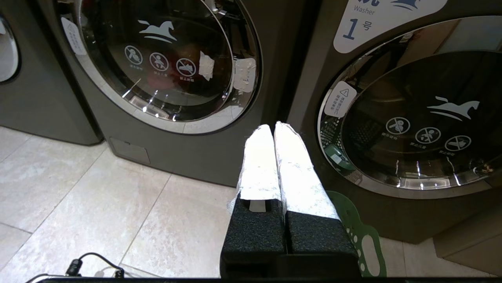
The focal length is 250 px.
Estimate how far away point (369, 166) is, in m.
0.720
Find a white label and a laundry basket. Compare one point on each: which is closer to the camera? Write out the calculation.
White label: at (342, 95), depth ≈ 58.2 cm
Laundry basket: at (358, 230), depth ≈ 70.9 cm
Depths: 58.2 < 70.9
Answer: white label
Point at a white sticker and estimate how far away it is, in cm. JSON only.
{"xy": [70, 28], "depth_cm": 65.0}
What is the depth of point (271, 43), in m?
0.565
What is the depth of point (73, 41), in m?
0.676
